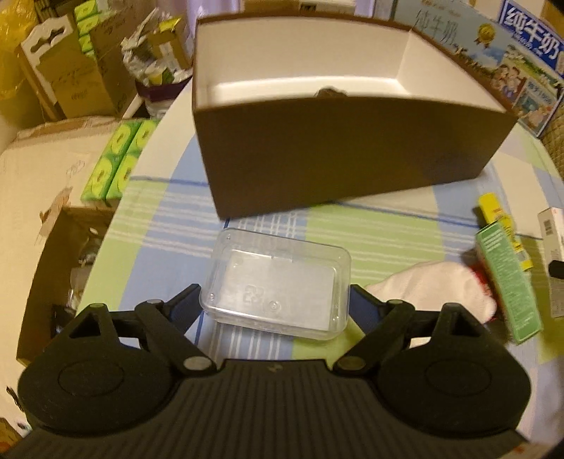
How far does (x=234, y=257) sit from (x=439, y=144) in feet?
0.681

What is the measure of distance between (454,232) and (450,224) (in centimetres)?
1.1

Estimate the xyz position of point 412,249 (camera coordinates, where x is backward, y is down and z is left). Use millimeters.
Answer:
(-228, 24, -132)

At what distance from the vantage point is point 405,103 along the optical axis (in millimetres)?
156

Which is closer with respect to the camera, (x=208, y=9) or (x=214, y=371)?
(x=214, y=371)

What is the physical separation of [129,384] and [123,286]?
182mm

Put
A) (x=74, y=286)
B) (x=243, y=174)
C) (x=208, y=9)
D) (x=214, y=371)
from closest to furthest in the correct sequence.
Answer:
(x=214, y=371) < (x=243, y=174) < (x=74, y=286) < (x=208, y=9)

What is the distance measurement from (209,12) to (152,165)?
1346 millimetres

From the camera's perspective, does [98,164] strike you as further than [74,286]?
Yes

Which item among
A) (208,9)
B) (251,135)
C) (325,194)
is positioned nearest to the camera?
(251,135)

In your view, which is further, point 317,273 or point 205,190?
point 205,190

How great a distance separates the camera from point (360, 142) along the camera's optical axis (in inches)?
7.26

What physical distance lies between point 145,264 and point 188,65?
87.4 centimetres

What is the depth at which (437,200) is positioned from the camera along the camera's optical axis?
0.853 feet

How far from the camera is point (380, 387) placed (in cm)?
4.9

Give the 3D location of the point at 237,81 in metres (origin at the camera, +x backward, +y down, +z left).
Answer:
(-0.355, -0.217, 0.058)

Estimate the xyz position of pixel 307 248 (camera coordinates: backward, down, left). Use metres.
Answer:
(-0.142, 0.013, -0.017)

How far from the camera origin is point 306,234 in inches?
9.23

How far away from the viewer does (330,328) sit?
0.122 m

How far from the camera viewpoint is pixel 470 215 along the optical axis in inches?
9.85

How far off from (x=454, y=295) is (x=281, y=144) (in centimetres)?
16.1

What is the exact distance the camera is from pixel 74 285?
1.418ft

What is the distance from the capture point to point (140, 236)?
225 mm
